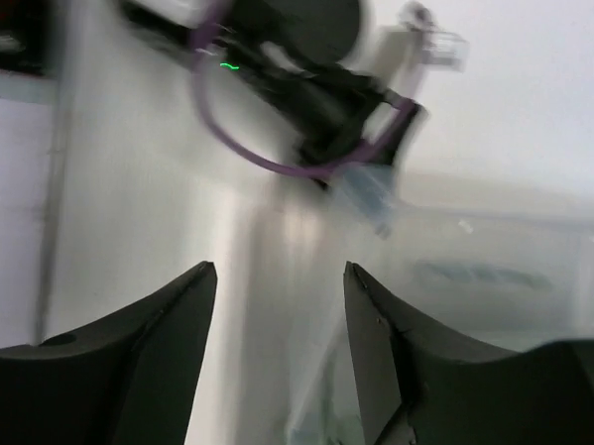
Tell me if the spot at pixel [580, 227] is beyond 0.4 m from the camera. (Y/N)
Y.

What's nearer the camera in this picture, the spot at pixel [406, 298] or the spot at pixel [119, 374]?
The spot at pixel [119, 374].

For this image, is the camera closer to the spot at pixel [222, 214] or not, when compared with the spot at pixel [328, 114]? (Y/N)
N.

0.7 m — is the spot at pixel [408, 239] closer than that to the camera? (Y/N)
Y.

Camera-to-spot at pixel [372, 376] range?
0.097 m.

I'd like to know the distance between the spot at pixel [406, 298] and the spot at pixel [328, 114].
0.231 m.

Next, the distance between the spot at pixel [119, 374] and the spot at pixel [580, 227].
0.561 m.

